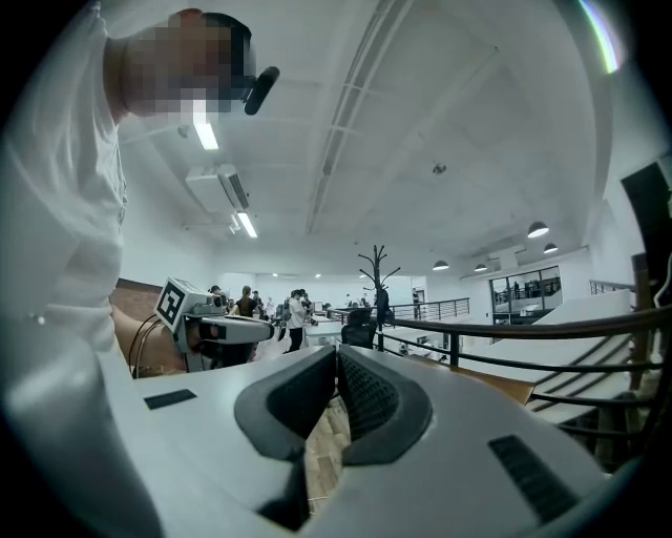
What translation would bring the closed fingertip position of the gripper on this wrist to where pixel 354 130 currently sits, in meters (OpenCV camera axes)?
(0.197, -1.627, 1.399)

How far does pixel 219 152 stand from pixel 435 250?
686.6cm

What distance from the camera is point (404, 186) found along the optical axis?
310.7cm

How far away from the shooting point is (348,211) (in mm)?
4088

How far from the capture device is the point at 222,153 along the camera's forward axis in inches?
71.78

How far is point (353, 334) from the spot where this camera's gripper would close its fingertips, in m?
1.66

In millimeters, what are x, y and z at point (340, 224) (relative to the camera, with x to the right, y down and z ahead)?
(84, -1279, 4722)

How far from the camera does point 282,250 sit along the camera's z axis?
190.66 inches

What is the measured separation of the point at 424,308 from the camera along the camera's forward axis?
229.52 inches

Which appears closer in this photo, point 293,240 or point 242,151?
point 242,151

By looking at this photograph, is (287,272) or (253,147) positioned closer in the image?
(253,147)

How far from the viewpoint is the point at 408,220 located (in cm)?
437.2

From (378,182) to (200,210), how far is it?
3.97 metres

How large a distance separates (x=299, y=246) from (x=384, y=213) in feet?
9.06

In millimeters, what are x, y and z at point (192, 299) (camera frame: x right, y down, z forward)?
(-223, 52, 190)

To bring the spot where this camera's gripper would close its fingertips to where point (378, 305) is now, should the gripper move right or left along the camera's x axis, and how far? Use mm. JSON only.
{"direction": "right", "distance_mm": 344}

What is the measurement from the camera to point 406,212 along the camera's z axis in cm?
404.2

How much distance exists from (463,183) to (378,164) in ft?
6.82

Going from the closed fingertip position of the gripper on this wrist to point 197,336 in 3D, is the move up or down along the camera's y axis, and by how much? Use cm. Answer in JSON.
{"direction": "down", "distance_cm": 5.1}

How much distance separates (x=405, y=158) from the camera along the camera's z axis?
239.3cm

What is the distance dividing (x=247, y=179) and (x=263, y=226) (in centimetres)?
184.4

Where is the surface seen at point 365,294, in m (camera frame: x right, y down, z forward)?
(1.016, 1.030, 5.660)

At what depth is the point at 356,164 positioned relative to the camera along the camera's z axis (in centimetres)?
260.9

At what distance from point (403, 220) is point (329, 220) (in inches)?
86.05

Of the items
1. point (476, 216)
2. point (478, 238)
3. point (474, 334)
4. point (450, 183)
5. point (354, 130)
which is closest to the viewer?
point (474, 334)

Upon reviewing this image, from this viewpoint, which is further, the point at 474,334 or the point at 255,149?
the point at 255,149

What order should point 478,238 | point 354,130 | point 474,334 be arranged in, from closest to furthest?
1. point 474,334
2. point 354,130
3. point 478,238
